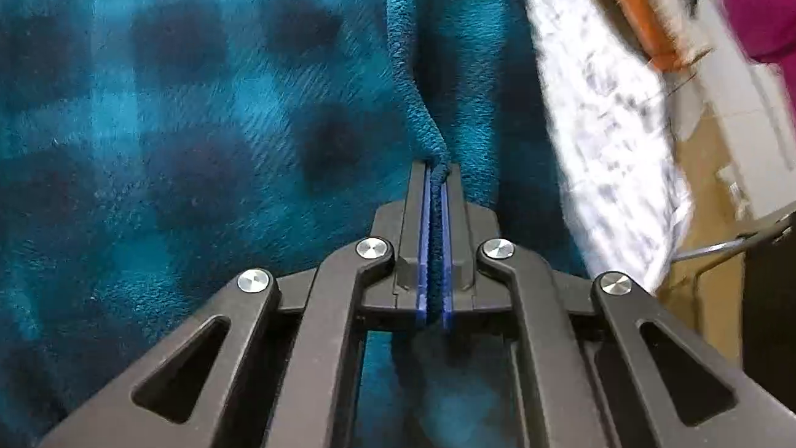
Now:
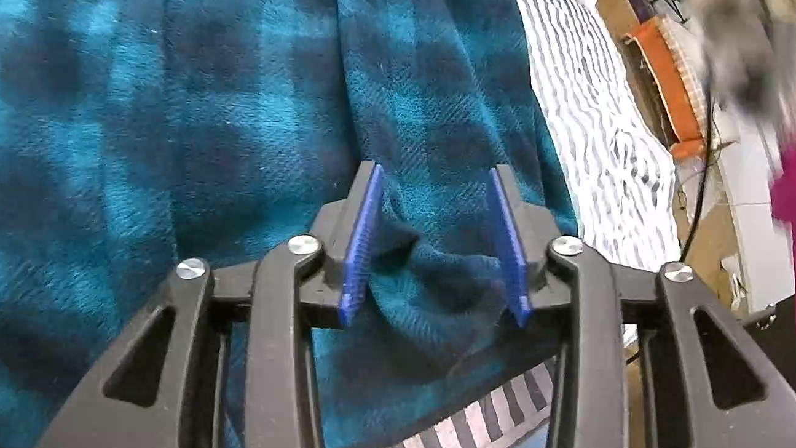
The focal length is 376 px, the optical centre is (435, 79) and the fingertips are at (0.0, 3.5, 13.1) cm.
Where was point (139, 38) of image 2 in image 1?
out of view
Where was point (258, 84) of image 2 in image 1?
[89, 82]
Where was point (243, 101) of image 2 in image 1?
[74, 108]
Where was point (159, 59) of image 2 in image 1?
out of view
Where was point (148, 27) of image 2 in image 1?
out of view
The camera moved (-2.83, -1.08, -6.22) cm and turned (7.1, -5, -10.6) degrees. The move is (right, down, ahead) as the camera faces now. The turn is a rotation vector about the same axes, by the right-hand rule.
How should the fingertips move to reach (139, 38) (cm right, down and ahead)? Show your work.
Same point in image 1: out of view, so can't triangulate
Depth ≈ 11.4 cm
Right of the camera ≈ -11.7 cm
Down from the camera ≈ -1.6 cm
Offset = (right, down, depth) − fingertips = (-11.7, -1.6, 11.4) − (0.0, 3.5, 13.1) = (-11.7, -5.1, -1.7) cm
Between the fingers? no
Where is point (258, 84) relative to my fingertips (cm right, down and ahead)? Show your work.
Same point in image 1: (89, 82)
Lens distortion: too large to triangulate
Depth ≈ 16.0 cm
Right of the camera ≈ -8.2 cm
Down from the camera ≈ 0.2 cm
Offset = (right, down, depth) − fingertips = (-8.2, 0.2, 16.0) − (0.0, 3.5, 13.1) = (-8.2, -3.3, 2.9) cm
Between the fingers? no
